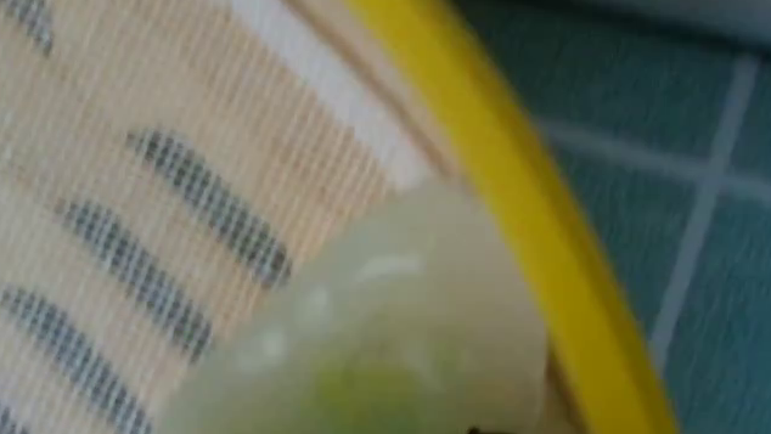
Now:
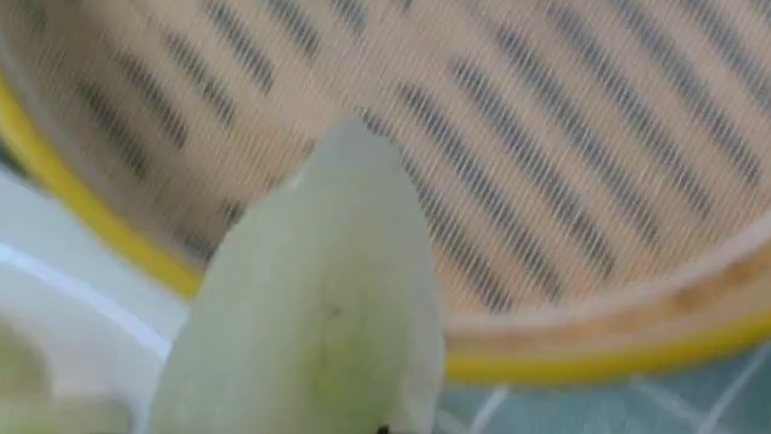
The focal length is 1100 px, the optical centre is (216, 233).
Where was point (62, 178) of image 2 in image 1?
out of view
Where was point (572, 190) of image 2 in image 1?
out of view
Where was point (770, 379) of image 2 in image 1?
out of view
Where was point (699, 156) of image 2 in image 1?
out of view
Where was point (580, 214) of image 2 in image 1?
out of view
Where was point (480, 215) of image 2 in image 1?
out of view
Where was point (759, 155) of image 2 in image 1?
out of view
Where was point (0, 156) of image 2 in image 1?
out of view
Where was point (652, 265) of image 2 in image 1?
out of view
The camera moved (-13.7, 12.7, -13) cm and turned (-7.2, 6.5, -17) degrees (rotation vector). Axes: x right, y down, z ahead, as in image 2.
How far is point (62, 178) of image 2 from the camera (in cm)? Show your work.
Same point in image 1: out of view, so can't triangulate
Depth by eye ≈ 25.0 cm
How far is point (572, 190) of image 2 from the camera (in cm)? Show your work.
Same point in image 1: out of view, so can't triangulate
Depth by eye ≈ 27.8 cm
